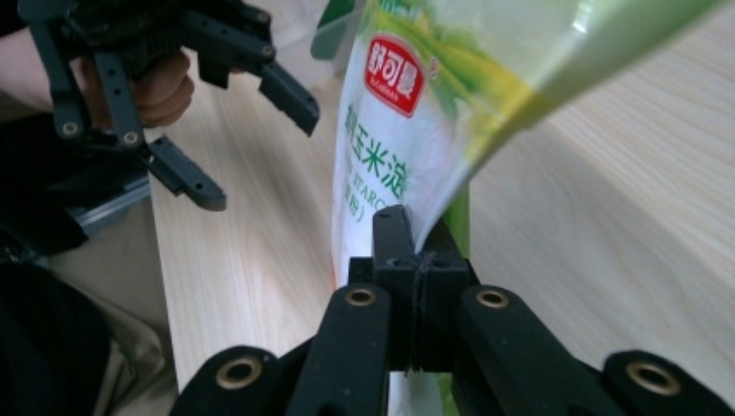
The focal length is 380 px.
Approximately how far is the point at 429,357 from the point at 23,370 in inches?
13.60

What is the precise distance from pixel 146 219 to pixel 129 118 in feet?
0.914

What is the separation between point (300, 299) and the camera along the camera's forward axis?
23.0 cm

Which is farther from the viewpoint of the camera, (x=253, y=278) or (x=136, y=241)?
(x=136, y=241)

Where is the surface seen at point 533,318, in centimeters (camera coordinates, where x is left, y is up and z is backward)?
(-2.8, -1.9, -6.4)

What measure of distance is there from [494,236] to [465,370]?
167mm

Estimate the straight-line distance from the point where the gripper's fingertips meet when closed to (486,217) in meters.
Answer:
0.137

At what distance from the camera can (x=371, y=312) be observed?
6.6cm

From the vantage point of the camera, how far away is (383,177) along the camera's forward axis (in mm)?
120

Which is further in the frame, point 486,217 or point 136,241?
point 136,241

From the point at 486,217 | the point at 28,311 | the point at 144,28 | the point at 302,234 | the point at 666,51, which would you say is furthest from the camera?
the point at 28,311

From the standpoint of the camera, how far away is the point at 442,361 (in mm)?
77

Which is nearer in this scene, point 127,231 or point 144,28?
point 144,28

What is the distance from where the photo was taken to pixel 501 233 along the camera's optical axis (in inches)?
8.87

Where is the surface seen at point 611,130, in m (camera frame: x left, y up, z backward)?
(-0.162, 0.051, -0.248)

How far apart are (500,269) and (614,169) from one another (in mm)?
100

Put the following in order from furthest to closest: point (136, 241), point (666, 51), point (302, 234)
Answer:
1. point (136, 241)
2. point (666, 51)
3. point (302, 234)

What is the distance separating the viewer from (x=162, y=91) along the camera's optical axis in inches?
8.67

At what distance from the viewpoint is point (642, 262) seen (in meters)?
0.199

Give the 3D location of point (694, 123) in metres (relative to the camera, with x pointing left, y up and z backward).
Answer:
(-0.208, 0.053, -0.238)

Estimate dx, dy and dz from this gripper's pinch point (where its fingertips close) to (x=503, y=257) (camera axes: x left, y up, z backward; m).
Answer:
(-0.070, -0.022, -0.105)

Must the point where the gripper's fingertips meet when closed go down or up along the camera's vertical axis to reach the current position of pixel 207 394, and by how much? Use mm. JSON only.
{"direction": "down", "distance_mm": 19}

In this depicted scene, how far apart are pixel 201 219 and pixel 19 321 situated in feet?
0.589

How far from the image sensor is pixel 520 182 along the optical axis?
0.242 meters

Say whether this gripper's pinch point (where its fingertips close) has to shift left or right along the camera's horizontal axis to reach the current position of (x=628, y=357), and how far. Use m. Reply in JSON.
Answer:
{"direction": "right", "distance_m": 0.030}

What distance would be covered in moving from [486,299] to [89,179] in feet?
4.772

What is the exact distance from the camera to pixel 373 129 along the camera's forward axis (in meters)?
0.121
